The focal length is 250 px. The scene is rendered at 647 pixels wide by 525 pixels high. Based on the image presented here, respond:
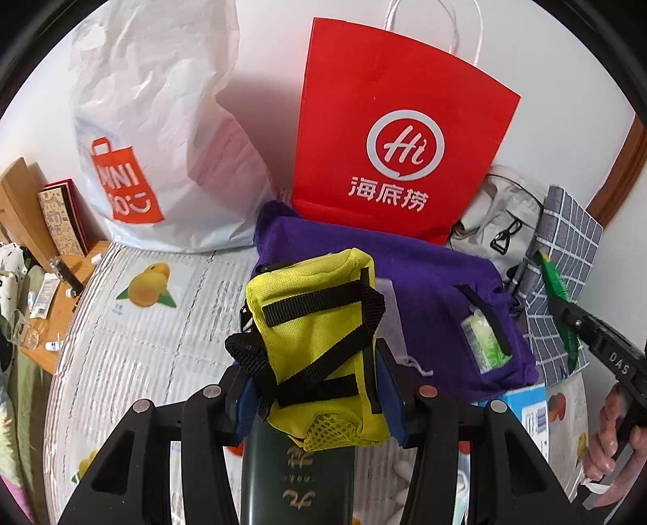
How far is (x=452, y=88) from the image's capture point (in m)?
0.16

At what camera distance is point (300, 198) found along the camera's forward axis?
0.30 metres

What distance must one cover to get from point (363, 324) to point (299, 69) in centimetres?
32.4

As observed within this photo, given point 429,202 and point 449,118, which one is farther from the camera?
point 429,202

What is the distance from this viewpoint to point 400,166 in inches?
9.50

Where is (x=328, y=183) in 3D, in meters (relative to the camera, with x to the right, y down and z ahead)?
(0.011, -0.112, 0.271)

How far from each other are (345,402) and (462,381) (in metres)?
0.21

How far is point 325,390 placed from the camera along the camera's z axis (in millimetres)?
107

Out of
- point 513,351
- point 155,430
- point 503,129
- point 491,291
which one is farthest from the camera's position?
point 491,291

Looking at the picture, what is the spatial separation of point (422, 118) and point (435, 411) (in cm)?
24.7

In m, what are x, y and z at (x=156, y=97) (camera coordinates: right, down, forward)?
(-0.118, -0.133, 0.113)

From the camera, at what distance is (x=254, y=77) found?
0.24 m

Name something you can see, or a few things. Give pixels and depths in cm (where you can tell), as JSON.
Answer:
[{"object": "purple bag", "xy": [437, 291], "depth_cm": 31.1}, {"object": "dark green box", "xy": [297, 477], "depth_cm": 12.6}, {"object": "cluttered wooden shelf", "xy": [61, 291]}, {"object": "yellow pouch", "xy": [320, 323], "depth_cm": 11.3}, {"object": "red paper bag", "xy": [388, 133], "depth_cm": 21.2}, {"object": "white MINISO plastic bag", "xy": [154, 133], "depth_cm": 13.2}]

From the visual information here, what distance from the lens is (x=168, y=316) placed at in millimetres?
235

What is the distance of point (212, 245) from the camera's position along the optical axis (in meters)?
0.27

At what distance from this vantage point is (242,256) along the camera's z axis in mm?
298

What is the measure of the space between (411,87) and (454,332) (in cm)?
28.3

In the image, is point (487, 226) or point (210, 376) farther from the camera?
point (487, 226)
